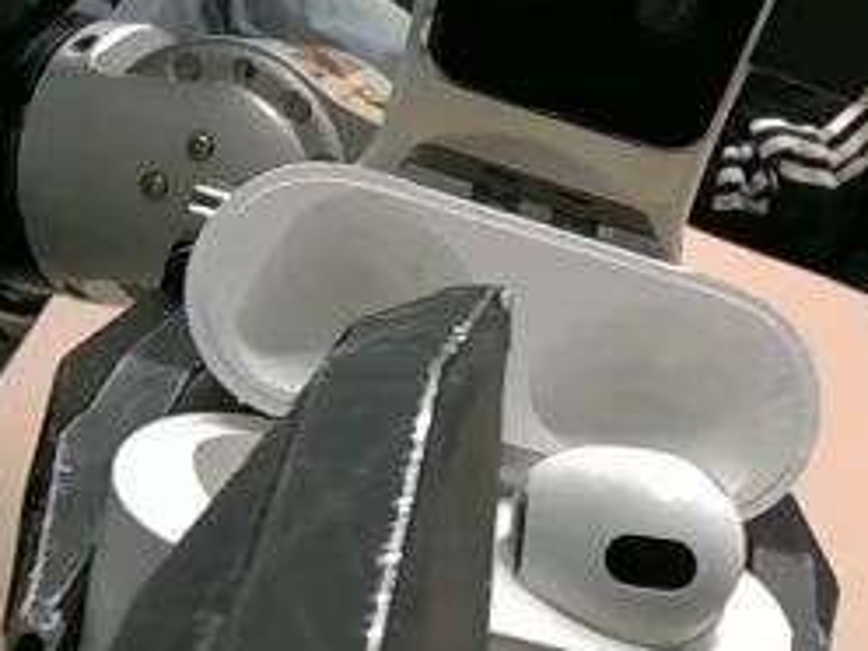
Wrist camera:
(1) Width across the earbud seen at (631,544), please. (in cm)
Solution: Around 1.9 cm across.
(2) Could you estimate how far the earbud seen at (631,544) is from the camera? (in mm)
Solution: The camera is 110 mm from the earbud seen at (631,544).
